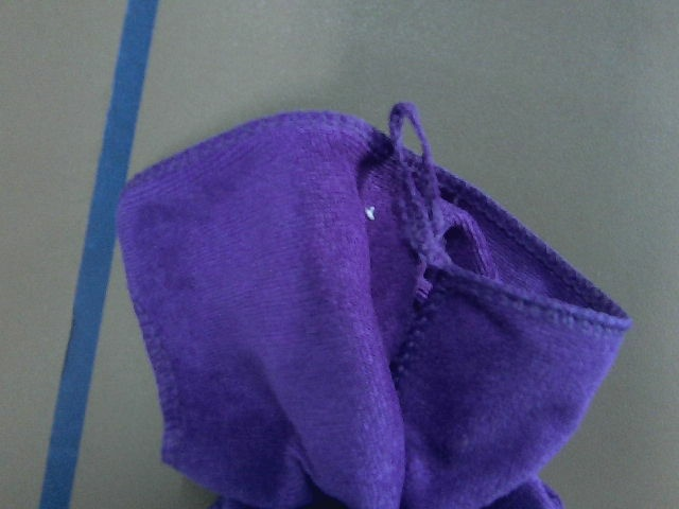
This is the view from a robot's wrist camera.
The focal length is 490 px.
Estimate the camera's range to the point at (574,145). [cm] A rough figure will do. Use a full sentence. The distance from the camera to the point at (574,145) is 17 cm.
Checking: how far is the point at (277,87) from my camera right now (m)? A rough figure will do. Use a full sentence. Along the camera's viewing axis, the point at (277,87) is 0.17 m out.
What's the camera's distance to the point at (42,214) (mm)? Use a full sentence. The depth of the point at (42,214) is 168 mm.
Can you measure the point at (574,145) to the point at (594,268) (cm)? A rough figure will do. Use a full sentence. The distance from the point at (574,145) to the point at (594,268) is 4 cm.
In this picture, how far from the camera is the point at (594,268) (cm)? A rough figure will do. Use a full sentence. The camera is separated from the point at (594,268) by 17 cm.
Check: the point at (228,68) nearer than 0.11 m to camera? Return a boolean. False
